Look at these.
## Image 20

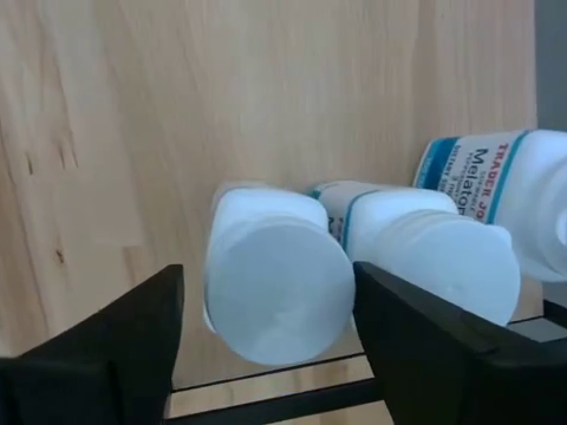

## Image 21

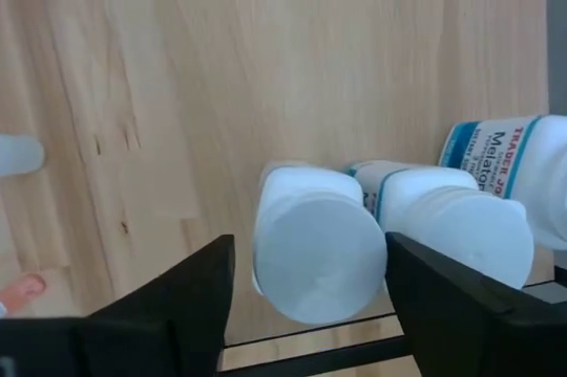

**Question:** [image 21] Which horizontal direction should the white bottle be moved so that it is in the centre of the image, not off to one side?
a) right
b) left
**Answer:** b

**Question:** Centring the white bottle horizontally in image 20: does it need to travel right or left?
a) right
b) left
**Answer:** b

